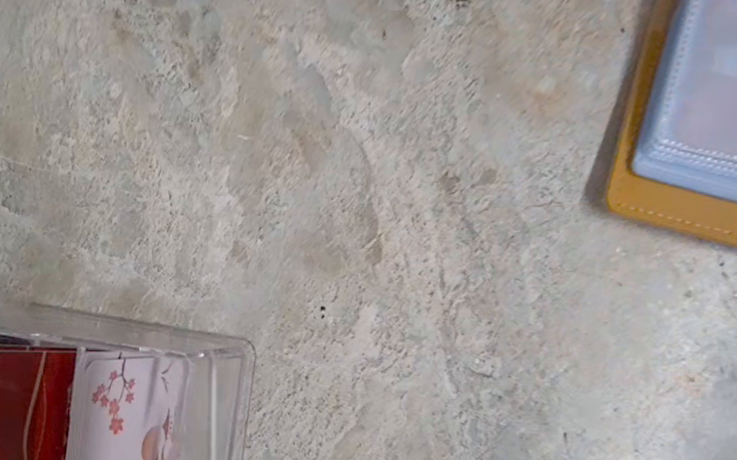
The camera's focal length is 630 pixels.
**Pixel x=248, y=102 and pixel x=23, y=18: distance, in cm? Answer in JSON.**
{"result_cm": 9.6}

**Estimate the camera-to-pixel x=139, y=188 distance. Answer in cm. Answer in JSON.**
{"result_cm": 23.0}

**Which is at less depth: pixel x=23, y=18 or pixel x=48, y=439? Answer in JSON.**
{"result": "pixel x=48, y=439"}

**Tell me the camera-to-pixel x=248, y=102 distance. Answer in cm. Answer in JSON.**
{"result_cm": 23.7}

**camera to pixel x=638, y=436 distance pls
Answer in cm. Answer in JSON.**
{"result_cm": 24.3}

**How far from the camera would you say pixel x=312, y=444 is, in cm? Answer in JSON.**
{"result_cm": 23.1}

